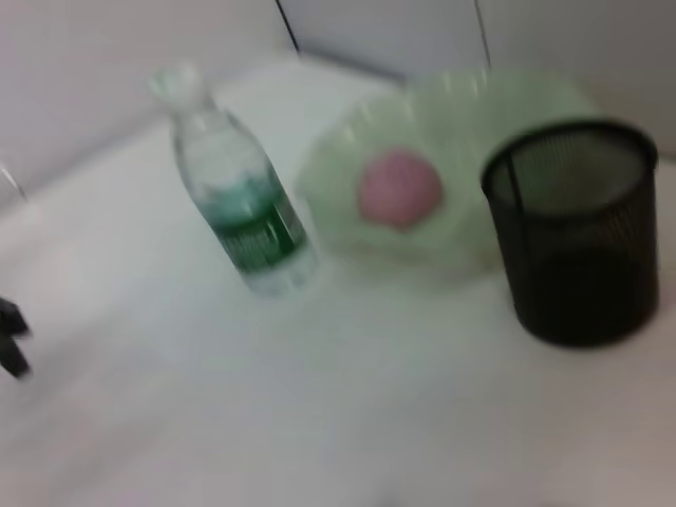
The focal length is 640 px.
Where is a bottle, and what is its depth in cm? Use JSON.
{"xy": [238, 202], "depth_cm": 42.1}
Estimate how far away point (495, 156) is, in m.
0.344
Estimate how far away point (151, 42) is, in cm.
78.2
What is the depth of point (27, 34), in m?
0.710
